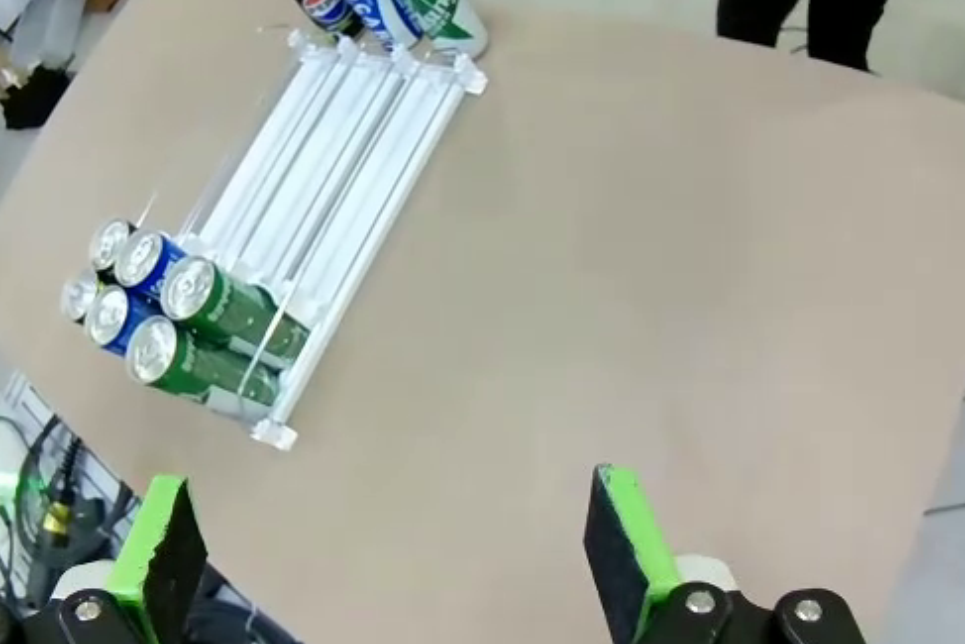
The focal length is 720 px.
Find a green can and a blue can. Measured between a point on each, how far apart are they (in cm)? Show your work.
Green can: pixel (207, 302), depth ≈ 50.6 cm
Blue can: pixel (141, 266), depth ≈ 54.7 cm
Difference across the image ≈ 7.2 cm
Depth difference = 54.7 - 50.6 = 4.1 cm
Total distance = √(difference across the image² + depth difference²) = √(7.2² + 4.1²) = 8.3 cm
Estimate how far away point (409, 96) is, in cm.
68.1
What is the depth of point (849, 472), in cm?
39.4
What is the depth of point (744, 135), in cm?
51.9
